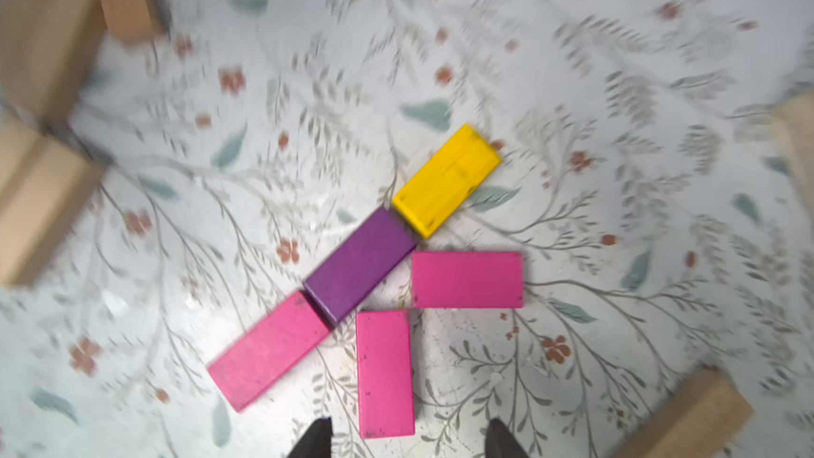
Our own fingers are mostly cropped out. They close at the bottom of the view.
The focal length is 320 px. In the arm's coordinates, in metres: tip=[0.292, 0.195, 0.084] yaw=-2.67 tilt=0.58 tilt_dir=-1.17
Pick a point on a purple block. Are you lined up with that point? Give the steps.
Purple block: at (378, 243)
Where the gripper would land: (405, 377)
Error right in the image ≈ -0.015 m
Error up in the image ≈ 0.065 m
Image right, in the arm's axes = (cos(yaw), sin(yaw)) = (cos(-2.67), sin(-2.67)) = (-0.891, -0.454)
Image up, in the arm's axes = (-sin(yaw), cos(yaw)) = (0.454, -0.891)
Move = error right · image right + error up · image up = -0.015 · (-0.891, -0.454) + 0.065 · (0.454, -0.891) = (0.043, -0.051) m
New position = tip + move = (0.292, 0.195) + (0.043, -0.051) = (0.335, 0.144) m
Distance to move = √(0.043² + (-0.051)²) = 0.067 m
Lined up (within 0.02 m)? 0.067 ≥ 0.02, so no
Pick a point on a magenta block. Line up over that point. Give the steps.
Magenta block: at (382, 328)
Where the gripper would land: (405, 377)
Error right in the image ≈ -0.013 m
Error up in the image ≈ 0.023 m
Image right, in the arm's axes = (cos(yaw), sin(yaw)) = (cos(-2.67), sin(-2.67)) = (-0.891, -0.454)
Image up, in the arm's axes = (-sin(yaw), cos(yaw)) = (0.454, -0.891)
Move = error right · image right + error up · image up = -0.013 · (-0.891, -0.454) + 0.023 · (0.454, -0.891) = (0.022, -0.015) m
New position = tip + move = (0.292, 0.195) + (0.022, -0.015) = (0.314, 0.180) m
Distance to move = √(0.022² + (-0.015)²) = 0.027 m
Already lined up (within 0.02 m)? 0.027 ≥ 0.02, so no
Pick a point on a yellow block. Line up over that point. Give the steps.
Yellow block: at (454, 173)
Where the gripper would land: (405, 377)
Error right in the image ≈ 0.027 m
Error up in the image ≈ 0.103 m
Image right, in the arm's axes = (cos(yaw), sin(yaw)) = (cos(-2.67), sin(-2.67)) = (-0.891, -0.454)
Image up, in the arm's axes = (-sin(yaw), cos(yaw)) = (0.454, -0.891)
Move = error right · image right + error up · image up = 0.027 · (-0.891, -0.454) + 0.103 · (0.454, -0.891) = (0.023, -0.104) m
New position = tip + move = (0.292, 0.195) + (0.023, -0.104) = (0.315, 0.091) m
Distance to move = √(0.023² + (-0.104)²) = 0.107 m
Already lined up (within 0.02 m)? 0.107 ≥ 0.02, so no
